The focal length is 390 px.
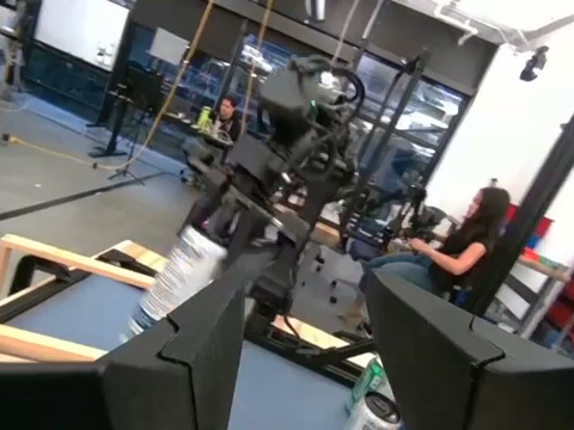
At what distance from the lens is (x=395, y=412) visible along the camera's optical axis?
19.82 inches

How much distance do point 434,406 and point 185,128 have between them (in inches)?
157.37

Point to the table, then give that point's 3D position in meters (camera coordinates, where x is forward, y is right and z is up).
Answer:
(291,385), at (0.704, 0.007, -0.311)

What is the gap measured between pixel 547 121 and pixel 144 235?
10.643ft

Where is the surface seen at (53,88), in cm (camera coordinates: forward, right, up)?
(372.1, -232.3, 125.3)

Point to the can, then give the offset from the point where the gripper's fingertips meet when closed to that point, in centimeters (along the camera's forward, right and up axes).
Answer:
(175, 277), offset (32.2, -13.2, -5.1)

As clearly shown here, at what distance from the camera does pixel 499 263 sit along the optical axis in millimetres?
674

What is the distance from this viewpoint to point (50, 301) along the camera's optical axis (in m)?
0.659

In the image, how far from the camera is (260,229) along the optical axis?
17.73 inches

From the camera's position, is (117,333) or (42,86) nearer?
(117,333)

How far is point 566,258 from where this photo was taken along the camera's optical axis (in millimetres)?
2889

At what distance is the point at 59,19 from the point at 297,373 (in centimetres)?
406.2

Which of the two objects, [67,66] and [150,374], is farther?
[67,66]

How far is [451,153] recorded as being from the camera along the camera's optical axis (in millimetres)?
3670

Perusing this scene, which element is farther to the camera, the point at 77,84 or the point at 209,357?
the point at 77,84

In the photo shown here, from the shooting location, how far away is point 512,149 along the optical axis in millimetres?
3344

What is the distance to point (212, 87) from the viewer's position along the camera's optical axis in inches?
145.41

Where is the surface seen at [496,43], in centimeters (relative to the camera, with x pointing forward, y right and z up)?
(346.4, 184.0, 150.9)

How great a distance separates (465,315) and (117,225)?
277.8 cm
